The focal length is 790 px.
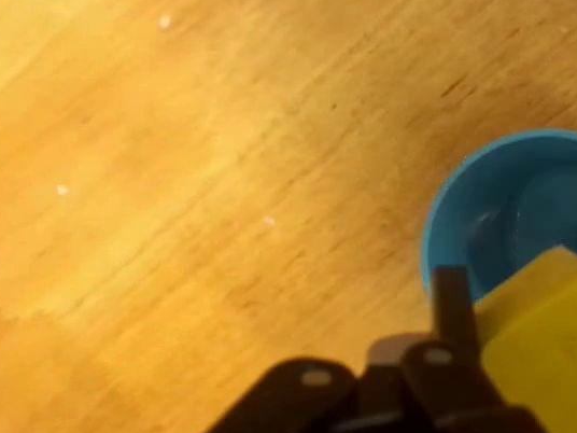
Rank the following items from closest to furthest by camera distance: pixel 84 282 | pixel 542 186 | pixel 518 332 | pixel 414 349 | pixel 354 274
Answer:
pixel 414 349 < pixel 518 332 < pixel 542 186 < pixel 354 274 < pixel 84 282

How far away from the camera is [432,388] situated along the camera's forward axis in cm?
11.2

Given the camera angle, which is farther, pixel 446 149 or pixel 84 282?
pixel 84 282

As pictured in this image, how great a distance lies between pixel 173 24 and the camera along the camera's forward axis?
13.18 inches

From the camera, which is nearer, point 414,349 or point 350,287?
point 414,349

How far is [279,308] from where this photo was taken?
0.34m

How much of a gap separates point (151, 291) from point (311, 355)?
0.243 feet

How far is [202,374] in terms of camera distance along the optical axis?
35.5cm

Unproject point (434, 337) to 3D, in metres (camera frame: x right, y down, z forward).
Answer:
(0.024, 0.020, 0.129)

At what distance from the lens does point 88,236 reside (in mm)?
358

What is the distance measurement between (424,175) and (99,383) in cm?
17.3

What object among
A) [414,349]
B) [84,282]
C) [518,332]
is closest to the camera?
[414,349]

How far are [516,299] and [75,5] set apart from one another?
0.825 ft

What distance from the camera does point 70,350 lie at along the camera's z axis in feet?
1.21

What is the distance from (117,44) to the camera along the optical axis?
0.34 m

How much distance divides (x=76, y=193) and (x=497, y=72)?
0.18m

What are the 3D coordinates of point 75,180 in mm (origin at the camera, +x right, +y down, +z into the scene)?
(-87, -15, 356)

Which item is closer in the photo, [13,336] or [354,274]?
[354,274]

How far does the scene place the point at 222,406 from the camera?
0.35m

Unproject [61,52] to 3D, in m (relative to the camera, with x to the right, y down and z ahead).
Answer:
(-0.090, -0.067, 0.349)

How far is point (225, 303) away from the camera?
34.7 centimetres

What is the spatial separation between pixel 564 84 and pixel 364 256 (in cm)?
10.6

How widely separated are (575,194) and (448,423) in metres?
0.22
